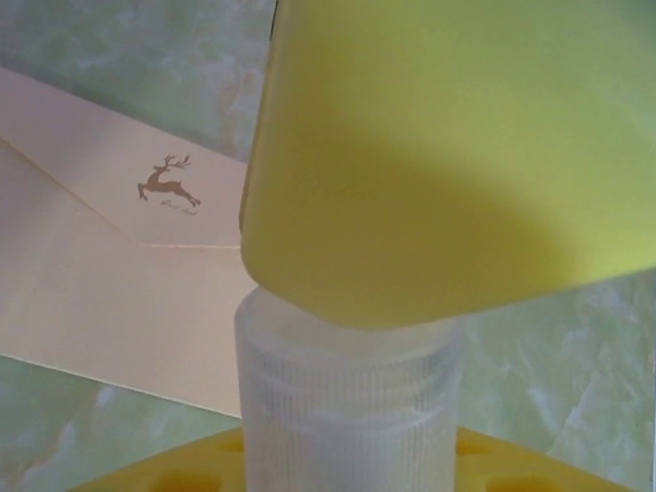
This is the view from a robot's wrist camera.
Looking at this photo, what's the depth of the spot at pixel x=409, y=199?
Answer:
3.4cm
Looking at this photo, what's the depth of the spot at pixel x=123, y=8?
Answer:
25.4cm
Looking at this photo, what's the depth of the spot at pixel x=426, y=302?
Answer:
3.8cm
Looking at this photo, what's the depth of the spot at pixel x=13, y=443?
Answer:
17.0cm
